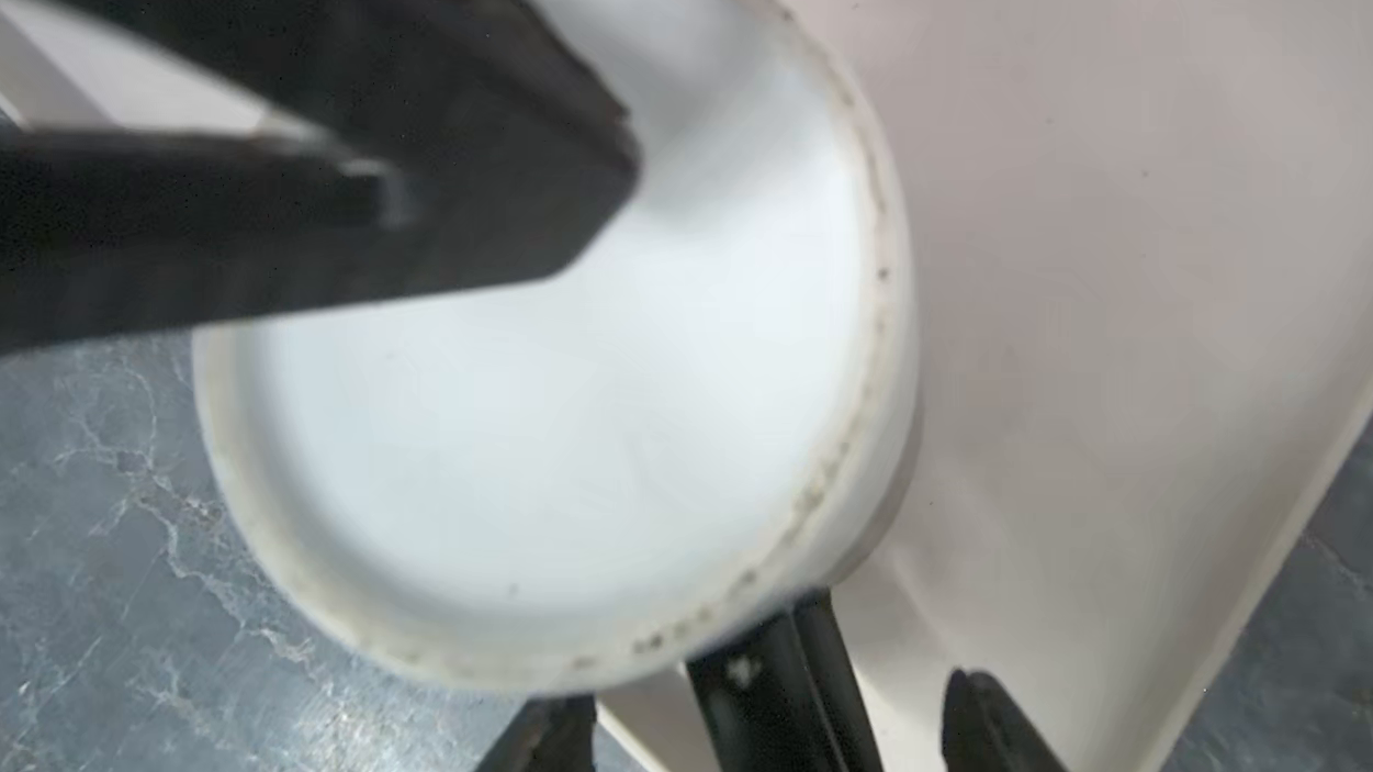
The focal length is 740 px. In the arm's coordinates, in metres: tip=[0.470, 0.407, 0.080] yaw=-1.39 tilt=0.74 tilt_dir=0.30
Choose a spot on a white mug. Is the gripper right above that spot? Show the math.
White mug: at (560, 482)
Where the gripper would land: (790, 626)
Gap right in the picture ≈ -0.015 m
Gap up in the picture ≈ 0.026 m
Picture right, in the arm's axes = (cos(yaw), sin(yaw)) = (cos(-1.39), sin(-1.39)) = (0.180, -0.984)
Picture up, in the arm's axes = (-sin(yaw), cos(yaw)) = (0.984, 0.180)
Move = gap right × picture right + gap up × picture up = -0.015 × (0.180, -0.984) + 0.026 × (0.984, 0.180) = (0.023, 0.019) m
New position = tip + move = (0.470, 0.407) + (0.023, 0.019) = (0.493, 0.426) m
Distance to move = √(0.023² + 0.019²) = 0.030 m
Lined up (within 0.02 m)? 0.030 ≥ 0.02, so no
